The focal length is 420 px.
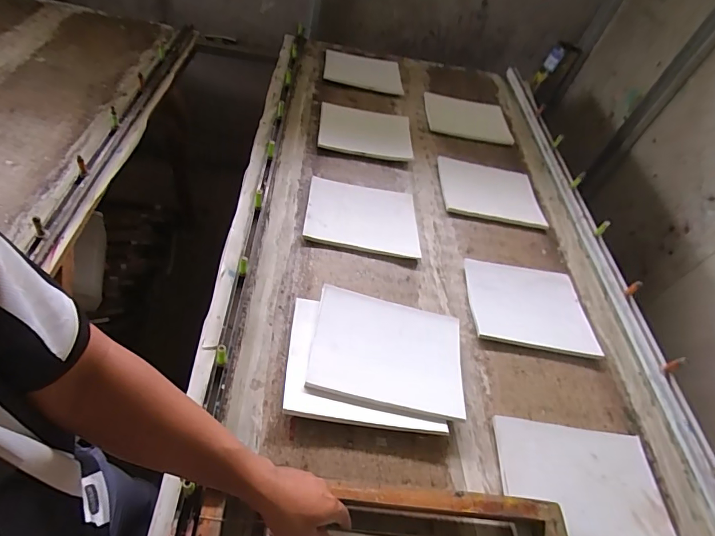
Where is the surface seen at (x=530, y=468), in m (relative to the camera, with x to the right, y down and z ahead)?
(0.276, 0.324, 0.704)

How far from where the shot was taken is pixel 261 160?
99.9 centimetres

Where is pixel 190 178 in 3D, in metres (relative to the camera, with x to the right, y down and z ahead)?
(-0.659, -0.351, 1.580)

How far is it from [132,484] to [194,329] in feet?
2.823

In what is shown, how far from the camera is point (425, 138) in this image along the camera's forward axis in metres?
1.229

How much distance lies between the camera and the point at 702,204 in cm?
120.2

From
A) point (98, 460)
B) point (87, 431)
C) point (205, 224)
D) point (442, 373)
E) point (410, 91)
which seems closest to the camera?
point (87, 431)

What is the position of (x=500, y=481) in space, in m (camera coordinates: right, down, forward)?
(0.222, 0.337, 0.683)

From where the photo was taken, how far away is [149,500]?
77.1 centimetres

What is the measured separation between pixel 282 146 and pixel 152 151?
2.588ft

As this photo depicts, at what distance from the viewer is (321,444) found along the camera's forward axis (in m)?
0.643

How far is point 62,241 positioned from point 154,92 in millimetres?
499

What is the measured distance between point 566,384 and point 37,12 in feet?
5.324

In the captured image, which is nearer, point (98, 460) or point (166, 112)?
point (98, 460)

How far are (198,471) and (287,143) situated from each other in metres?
0.860

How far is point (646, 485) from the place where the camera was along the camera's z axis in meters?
0.725

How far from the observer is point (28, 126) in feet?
2.874

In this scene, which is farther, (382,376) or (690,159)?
(690,159)

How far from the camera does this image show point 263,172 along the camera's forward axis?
95.8cm

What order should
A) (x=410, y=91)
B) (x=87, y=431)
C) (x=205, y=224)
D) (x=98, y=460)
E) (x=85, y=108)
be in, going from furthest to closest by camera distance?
(x=205, y=224), (x=410, y=91), (x=85, y=108), (x=98, y=460), (x=87, y=431)

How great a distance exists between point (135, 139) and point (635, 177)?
1515 mm

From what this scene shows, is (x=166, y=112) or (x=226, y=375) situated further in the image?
(x=166, y=112)

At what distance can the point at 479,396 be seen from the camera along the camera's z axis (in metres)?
0.764
